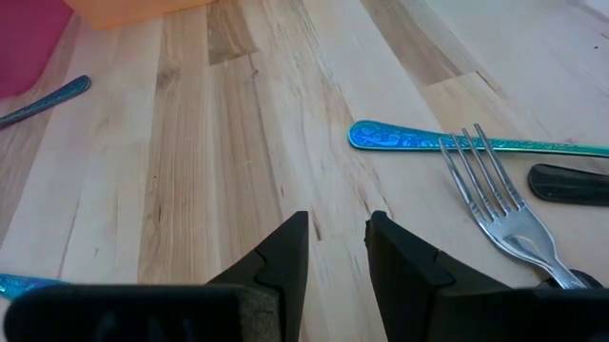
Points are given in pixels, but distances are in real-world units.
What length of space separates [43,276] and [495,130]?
0.251 meters

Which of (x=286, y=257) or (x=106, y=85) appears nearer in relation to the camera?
(x=286, y=257)

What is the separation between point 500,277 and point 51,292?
5.62 inches

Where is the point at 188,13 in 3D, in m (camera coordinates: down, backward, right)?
(-0.151, -0.291, -0.113)

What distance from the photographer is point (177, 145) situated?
197mm

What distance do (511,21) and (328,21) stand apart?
0.129m

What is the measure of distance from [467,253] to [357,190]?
5.7 cm

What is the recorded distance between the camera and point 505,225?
13.5cm

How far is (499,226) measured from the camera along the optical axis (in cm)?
13.5

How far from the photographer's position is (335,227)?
14.9 cm

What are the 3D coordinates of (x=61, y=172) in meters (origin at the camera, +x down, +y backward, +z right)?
(0.000, -0.202, -0.164)

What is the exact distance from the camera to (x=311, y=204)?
0.516 ft

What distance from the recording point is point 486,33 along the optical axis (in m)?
0.206

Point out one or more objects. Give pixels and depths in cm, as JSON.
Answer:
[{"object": "black handle", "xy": [568, 185], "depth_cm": 13.8}, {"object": "blue-handled fork", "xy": [457, 142], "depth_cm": 15.7}, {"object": "steel-tined fork", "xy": [504, 209], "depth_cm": 13.9}]

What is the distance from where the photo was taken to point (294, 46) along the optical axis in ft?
0.768

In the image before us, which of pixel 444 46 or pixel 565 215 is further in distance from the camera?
pixel 444 46

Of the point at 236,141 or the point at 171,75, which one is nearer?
the point at 236,141

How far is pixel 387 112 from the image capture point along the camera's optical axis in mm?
182
